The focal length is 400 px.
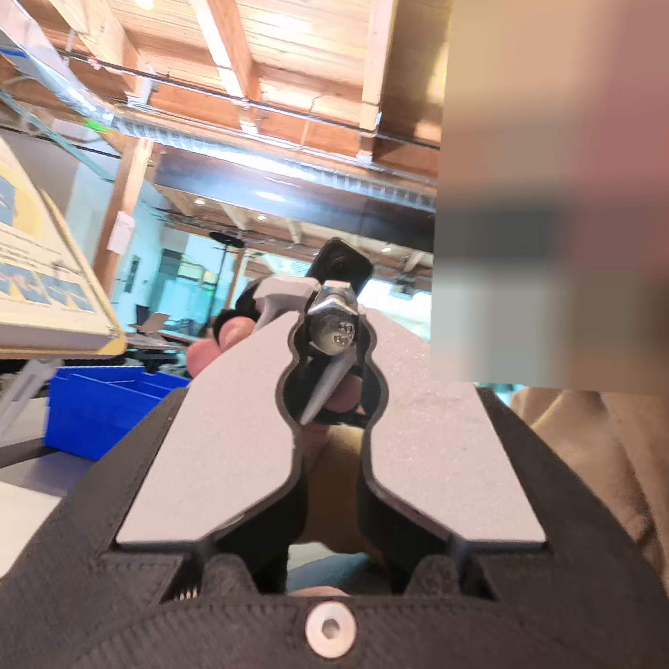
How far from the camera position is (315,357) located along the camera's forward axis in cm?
22.6

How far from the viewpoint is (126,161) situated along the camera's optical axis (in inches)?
175.02

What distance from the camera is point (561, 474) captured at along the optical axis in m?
0.07

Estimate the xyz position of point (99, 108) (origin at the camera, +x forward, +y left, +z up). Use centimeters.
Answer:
(395.1, 224.7, 213.9)

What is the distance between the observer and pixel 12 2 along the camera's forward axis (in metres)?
3.06

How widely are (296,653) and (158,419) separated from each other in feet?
0.17

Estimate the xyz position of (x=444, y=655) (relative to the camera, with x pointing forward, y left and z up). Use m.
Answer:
(0.045, -0.013, -0.037)

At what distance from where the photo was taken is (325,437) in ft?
0.93

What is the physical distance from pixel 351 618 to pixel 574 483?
46mm

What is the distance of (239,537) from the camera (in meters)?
0.06

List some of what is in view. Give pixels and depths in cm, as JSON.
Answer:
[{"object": "hex bolt", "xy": [331, 329], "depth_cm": 13.6}]

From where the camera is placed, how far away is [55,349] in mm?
329

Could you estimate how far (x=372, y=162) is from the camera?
14.508 feet

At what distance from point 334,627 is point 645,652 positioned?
39mm
